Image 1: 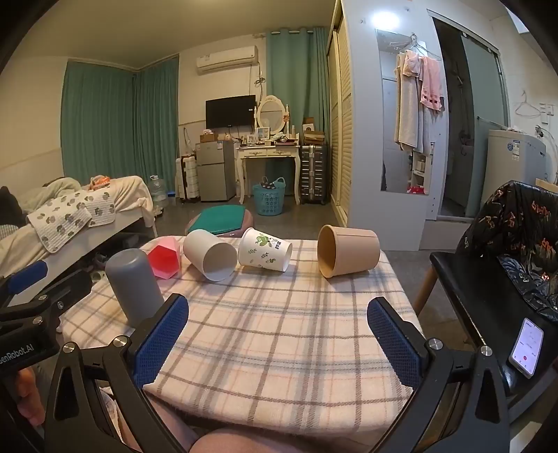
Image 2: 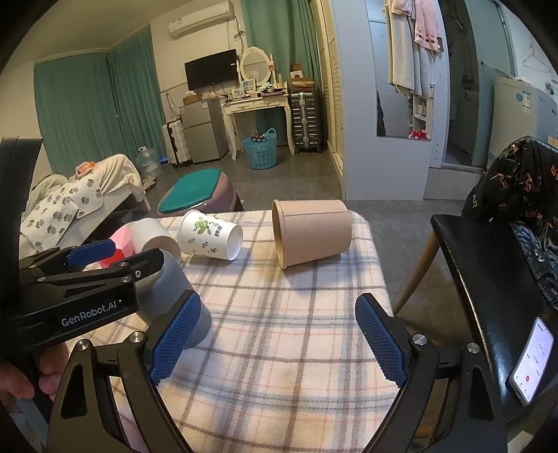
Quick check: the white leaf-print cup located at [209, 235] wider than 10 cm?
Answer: No.
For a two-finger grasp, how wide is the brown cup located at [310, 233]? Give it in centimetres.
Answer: Close to 7.4 cm.
